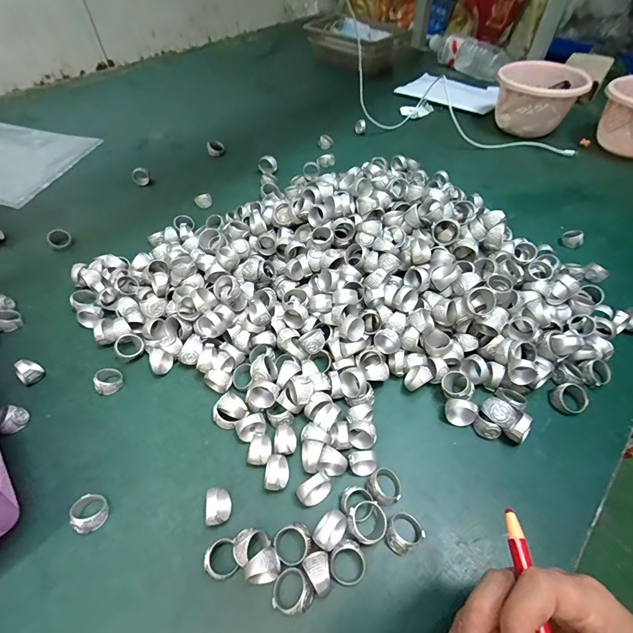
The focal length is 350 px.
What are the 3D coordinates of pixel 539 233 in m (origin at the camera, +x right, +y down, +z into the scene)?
(0.301, -0.112, 0.477)

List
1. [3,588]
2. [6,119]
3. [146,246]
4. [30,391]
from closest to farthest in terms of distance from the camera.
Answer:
[3,588] → [30,391] → [146,246] → [6,119]

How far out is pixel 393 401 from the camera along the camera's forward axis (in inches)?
13.04

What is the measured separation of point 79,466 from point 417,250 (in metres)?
0.363

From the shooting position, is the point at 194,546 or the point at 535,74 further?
the point at 535,74

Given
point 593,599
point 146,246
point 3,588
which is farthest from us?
point 146,246

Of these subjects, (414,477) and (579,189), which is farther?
(579,189)

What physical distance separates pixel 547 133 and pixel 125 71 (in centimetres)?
95.8

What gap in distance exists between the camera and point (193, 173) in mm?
578

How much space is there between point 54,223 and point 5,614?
467 mm

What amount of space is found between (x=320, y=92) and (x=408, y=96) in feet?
0.646

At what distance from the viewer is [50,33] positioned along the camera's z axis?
140.3 cm

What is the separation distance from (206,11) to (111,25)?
0.444 meters

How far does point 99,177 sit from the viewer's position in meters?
0.581

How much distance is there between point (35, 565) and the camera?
259 mm

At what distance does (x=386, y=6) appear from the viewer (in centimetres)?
191.3

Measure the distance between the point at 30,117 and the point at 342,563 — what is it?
96.2 cm

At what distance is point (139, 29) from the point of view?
1.571 meters

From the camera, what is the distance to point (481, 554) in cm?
25.5

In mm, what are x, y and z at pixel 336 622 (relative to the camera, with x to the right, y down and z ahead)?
(13, 202, 229)

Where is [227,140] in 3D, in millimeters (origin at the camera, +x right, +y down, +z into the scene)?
(-165, -325, 659)

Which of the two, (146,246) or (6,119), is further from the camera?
(6,119)

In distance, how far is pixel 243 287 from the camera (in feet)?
1.271
